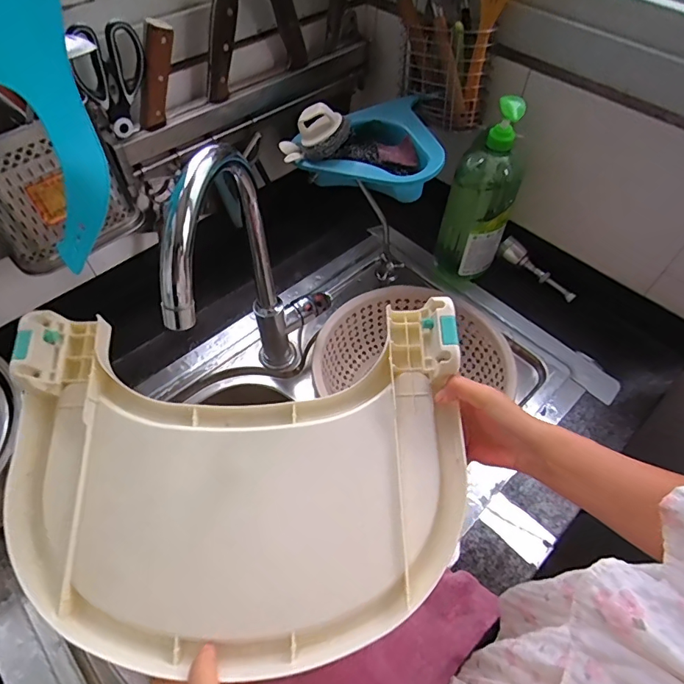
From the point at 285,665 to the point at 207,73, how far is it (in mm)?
698

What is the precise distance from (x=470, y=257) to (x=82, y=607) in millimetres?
673

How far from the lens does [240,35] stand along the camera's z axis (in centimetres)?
68.2

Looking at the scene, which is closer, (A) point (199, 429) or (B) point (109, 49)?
(A) point (199, 429)

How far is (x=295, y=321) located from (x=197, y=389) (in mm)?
179

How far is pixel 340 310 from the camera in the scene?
2.452 feet

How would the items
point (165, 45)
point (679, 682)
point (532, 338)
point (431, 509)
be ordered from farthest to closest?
point (532, 338), point (165, 45), point (431, 509), point (679, 682)

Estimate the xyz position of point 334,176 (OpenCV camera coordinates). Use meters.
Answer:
(-0.012, -0.246, 0.682)

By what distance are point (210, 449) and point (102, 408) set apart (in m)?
0.115

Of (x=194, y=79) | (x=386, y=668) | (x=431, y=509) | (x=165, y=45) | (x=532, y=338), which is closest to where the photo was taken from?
(x=431, y=509)

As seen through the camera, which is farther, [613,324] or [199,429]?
[613,324]

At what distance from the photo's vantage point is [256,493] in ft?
1.463

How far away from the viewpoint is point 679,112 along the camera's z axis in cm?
57.0

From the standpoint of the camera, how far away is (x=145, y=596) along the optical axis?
41.3 cm

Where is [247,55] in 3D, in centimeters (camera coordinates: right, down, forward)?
(-14.5, -44.0, 70.2)

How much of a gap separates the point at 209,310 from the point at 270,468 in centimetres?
38.6

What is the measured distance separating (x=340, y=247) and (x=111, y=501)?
0.579 metres

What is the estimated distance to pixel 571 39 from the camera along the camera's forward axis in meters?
0.624

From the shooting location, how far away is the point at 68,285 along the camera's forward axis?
677mm

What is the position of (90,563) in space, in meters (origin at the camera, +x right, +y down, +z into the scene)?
(-0.231, 0.203, 0.419)

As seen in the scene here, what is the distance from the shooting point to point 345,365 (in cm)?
78.7

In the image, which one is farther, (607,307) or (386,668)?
(607,307)

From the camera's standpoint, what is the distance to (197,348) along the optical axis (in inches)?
27.89
